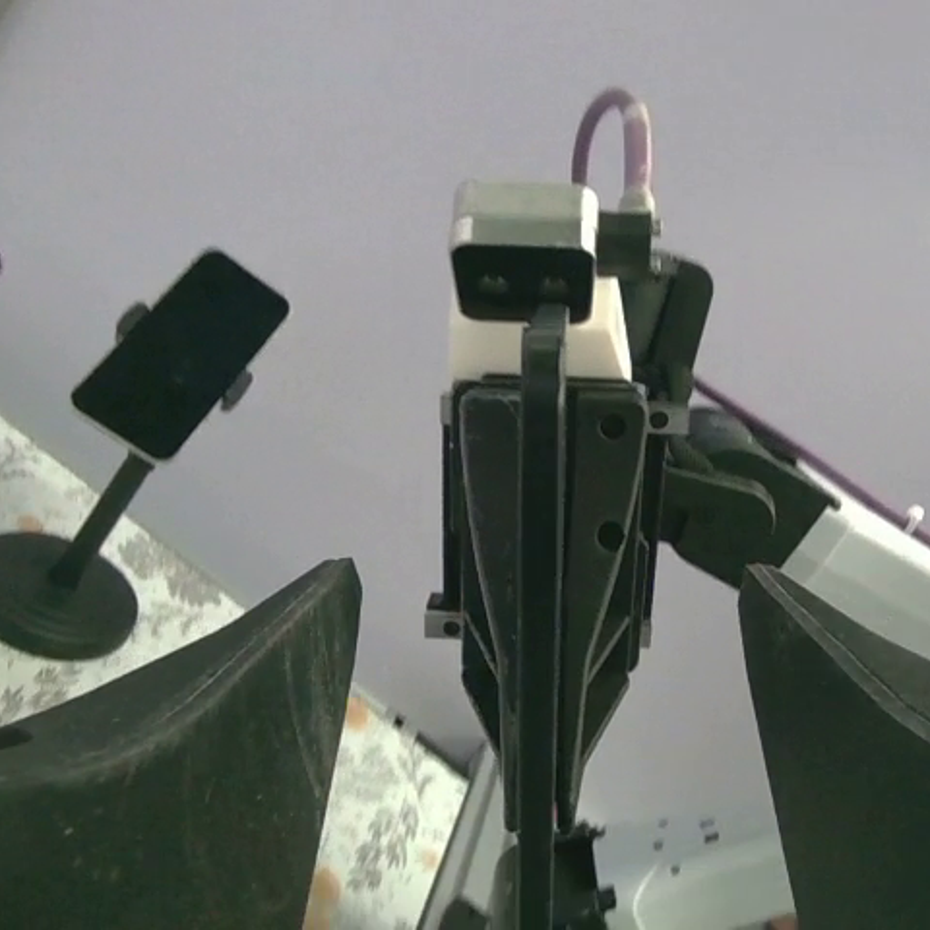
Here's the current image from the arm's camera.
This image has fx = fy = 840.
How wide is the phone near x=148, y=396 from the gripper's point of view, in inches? 2.7in
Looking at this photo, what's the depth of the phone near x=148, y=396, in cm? 51.7cm
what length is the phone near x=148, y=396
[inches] 5.4in
